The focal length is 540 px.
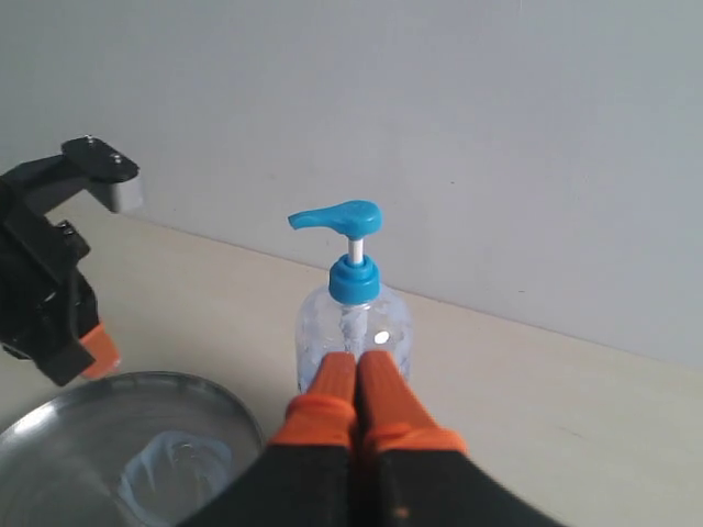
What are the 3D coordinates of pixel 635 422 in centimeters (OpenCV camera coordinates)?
(27.9, 17.5, 53.4)

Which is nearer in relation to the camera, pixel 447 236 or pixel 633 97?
pixel 633 97

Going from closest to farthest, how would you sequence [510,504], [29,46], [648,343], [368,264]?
[510,504], [368,264], [648,343], [29,46]

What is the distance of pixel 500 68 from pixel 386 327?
0.947 ft

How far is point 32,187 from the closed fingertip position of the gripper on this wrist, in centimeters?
26.1

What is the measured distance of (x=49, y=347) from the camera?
314 mm

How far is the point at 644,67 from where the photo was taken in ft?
1.527

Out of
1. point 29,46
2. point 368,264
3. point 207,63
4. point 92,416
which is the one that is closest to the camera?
point 368,264

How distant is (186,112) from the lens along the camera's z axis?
72.5 cm

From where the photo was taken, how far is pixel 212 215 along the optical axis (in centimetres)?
80.9

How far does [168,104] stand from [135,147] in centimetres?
11.2

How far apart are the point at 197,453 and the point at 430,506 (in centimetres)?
49.2

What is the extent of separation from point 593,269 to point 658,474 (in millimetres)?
204

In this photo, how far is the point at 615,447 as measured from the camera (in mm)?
509

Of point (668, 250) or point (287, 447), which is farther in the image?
point (668, 250)

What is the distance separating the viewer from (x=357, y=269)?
1.213ft

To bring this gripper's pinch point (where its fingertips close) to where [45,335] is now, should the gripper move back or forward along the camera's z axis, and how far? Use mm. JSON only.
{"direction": "forward", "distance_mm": 191}

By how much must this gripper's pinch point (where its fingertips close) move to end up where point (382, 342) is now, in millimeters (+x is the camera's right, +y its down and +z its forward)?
(22, 36, 261)

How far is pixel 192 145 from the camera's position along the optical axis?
751 millimetres

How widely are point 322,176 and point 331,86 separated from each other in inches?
4.61

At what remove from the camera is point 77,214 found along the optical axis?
901 millimetres

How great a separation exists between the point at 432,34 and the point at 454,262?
0.266 m

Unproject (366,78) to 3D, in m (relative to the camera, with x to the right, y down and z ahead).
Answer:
(0.018, -0.177, 0.585)

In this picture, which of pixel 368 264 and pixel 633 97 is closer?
pixel 368 264

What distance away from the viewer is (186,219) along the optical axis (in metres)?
0.838

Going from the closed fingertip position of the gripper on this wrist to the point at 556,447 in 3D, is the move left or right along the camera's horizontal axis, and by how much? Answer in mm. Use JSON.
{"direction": "right", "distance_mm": 191}

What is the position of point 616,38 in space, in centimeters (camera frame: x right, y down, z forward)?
(22.7, -17.3, 46.3)
